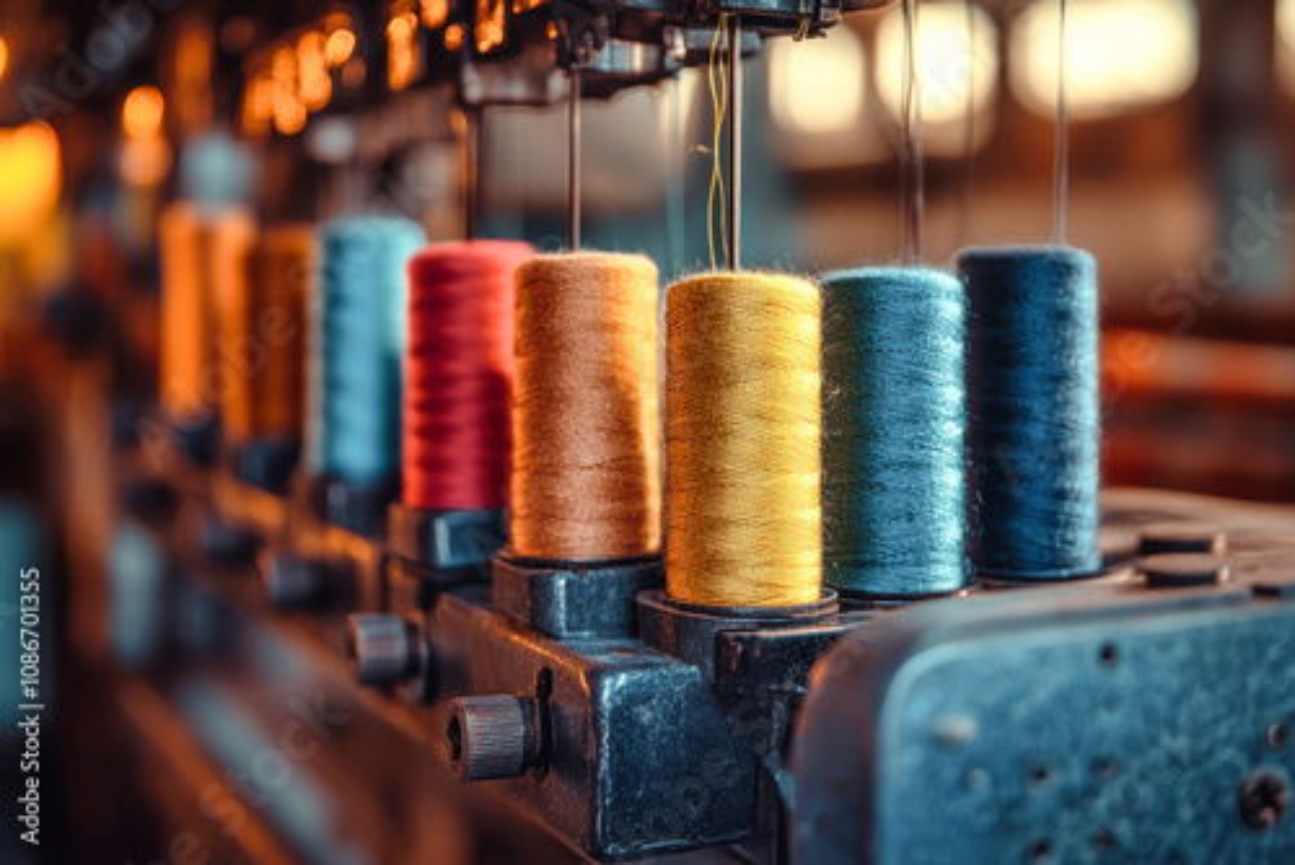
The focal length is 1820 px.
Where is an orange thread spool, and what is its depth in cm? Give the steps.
Location: (586, 407)
Opposite edges: (586, 558), (589, 255)
Span in pixels = √((589 − 586)² + (558 − 255)²) = 303 px
Actual span ≈ 11.6 cm
Depth = focal length × actual span ÷ span in pixels = 1820 × 11.6 ÷ 303 = 69.7 cm
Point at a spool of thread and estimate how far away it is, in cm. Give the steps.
Location: (742, 441)
Opposite edges: (742, 275), (744, 607)
Span in pixels = √((744 − 742)² + (607 − 275)²) = 332 px
Actual span ≈ 11.6 cm
Depth = focal length × actual span ÷ span in pixels = 1820 × 11.6 ÷ 332 = 63.6 cm
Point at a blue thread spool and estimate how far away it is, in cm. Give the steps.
Location: (1032, 413)
Opposite edges: (1029, 247), (1037, 578)
Span in pixels = √((1037 − 1029)² + (578 − 247)²) = 331 px
Actual span ≈ 12.6 cm
Depth = focal length × actual span ÷ span in pixels = 1820 × 12.6 ÷ 331 = 69.3 cm
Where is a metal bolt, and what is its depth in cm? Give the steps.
Location: (490, 736)
Opposite edges: (451, 754), (532, 718)
Span in pixels = √((532 − 451)² + (754 − 718)²) = 89 px
Actual span ≈ 3.1 cm
Depth = focal length × actual span ÷ span in pixels = 1820 × 3.1 ÷ 89 = 63.4 cm
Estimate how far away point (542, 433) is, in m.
0.695
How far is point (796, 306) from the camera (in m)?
0.635
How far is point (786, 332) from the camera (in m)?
0.634
